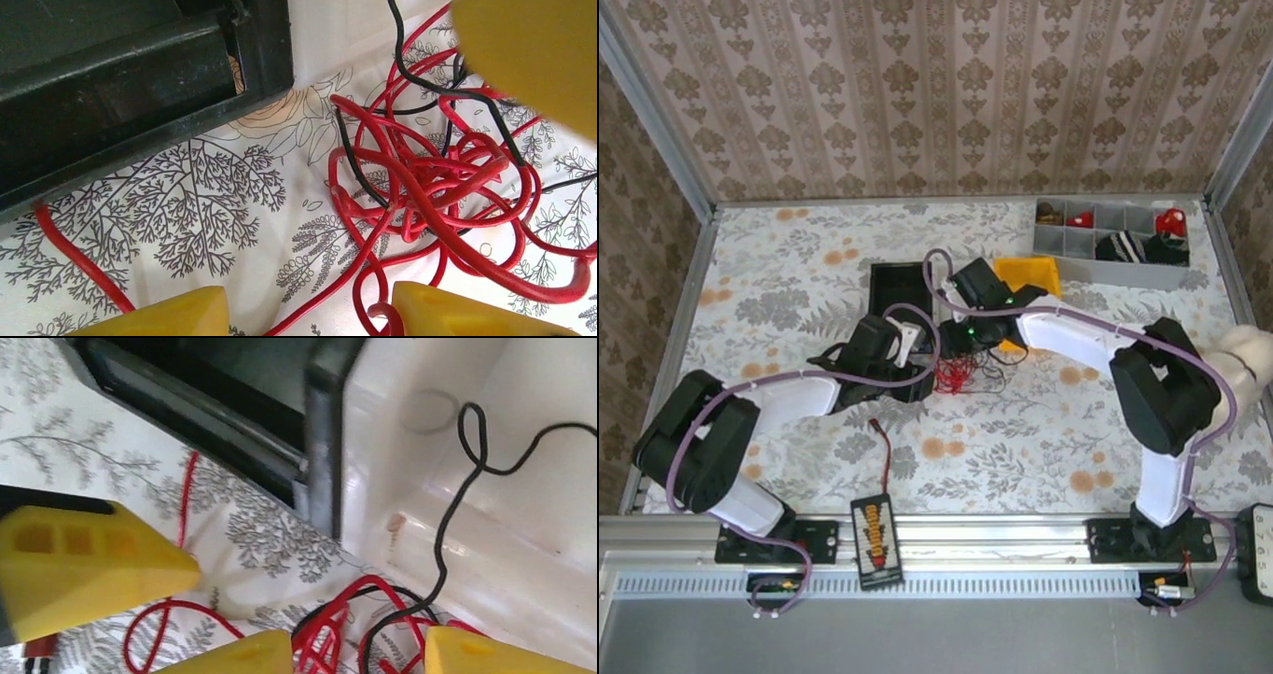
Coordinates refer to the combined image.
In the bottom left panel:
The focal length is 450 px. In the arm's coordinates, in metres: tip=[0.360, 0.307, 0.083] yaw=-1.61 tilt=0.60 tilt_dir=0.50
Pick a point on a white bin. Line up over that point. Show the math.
White bin: at (560, 436)
Going straight down, the gripper lands at: (417, 594)
Offset right in the picture: about 0.046 m
Offset up in the picture: about 0.050 m
Picture right, in the arm's axes = (cos(yaw), sin(yaw)) = (cos(-1.61), sin(-1.61)) = (-0.039, -0.999)
Picture up, in the arm's axes = (-sin(yaw), cos(yaw)) = (0.999, -0.039)
Move = offset right * picture right + offset up * picture up = 0.046 * (-0.039, -0.999) + 0.050 * (0.999, -0.039) = (0.048, -0.048) m
Target = tip + move = (0.360, 0.307) + (0.048, -0.048) = (0.408, 0.259) m
Length of the move = sqrt(0.048^2 + (-0.048)^2) = 0.068 m
Lined up before moving (within 0.02 m)? 0.068 >= 0.02, so no
